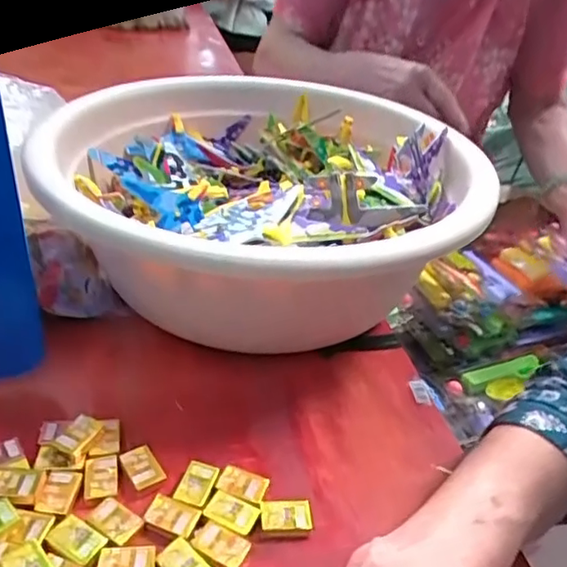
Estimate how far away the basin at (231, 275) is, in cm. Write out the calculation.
Endpoints: (26, 185), (498, 185)
Physical size ≈ 35.9 cm
Size in pixels = 498 − 26 = 472 px
Focal length ≈ 570 px
Depth = focal length × physical size / size in pixels = 570 × 35.9 / 472 = 43.4 cm
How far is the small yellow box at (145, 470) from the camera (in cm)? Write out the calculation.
Endpoints: (131, 449), (152, 486)
Physical size ≈ 2.3 cm
Size in pixels = √((152 − 131)² + (486 − 449)²) = 43 px
Depth = focal length × physical size / size in pixels = 570 × 2.3 / 43 = 30.5 cm
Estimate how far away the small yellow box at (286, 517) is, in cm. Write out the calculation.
Endpoints: (260, 515), (311, 515)
Physical size ≈ 2.6 cm
Size in pixels = 311 − 260 = 51 px
Depth = focal length × physical size / size in pixels = 570 × 2.6 / 51 = 29.1 cm
